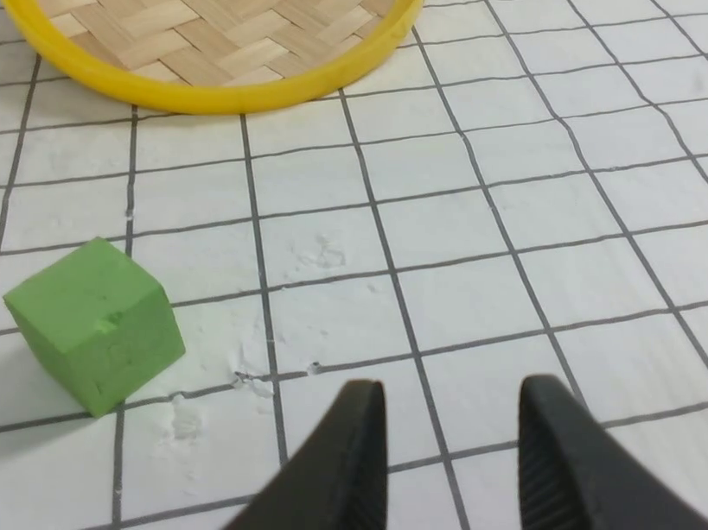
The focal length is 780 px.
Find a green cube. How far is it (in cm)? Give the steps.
Position in the image: (88, 308)
Endpoints: (54, 263), (144, 382)
Apparent size = sqrt((144 - 54)**2 + (382 - 263)**2) = 149 px
Real size ~ 4.7 cm
Depth = focal length * real size / apparent size = 780 * 4.7 / 149 = 24.6 cm
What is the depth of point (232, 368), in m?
0.261
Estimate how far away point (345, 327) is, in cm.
27.4
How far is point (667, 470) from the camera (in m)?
0.236
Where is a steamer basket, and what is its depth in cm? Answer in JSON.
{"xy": [207, 10], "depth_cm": 40.3}
